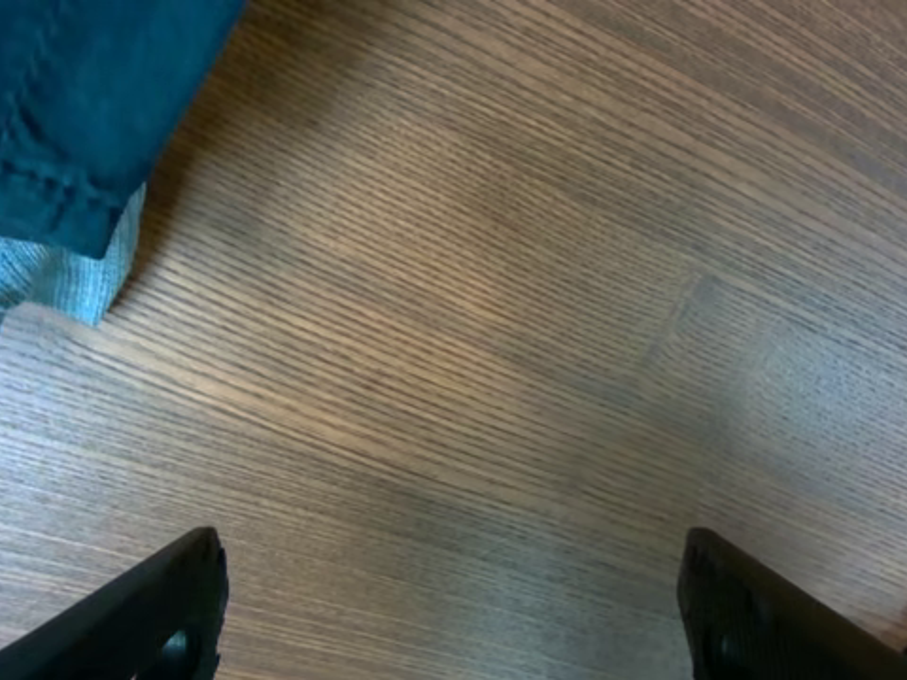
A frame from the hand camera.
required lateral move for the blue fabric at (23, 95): left
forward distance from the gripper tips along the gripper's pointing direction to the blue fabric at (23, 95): 1.3 in
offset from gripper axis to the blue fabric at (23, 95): left by 2.7 in, then up by 2.6 in
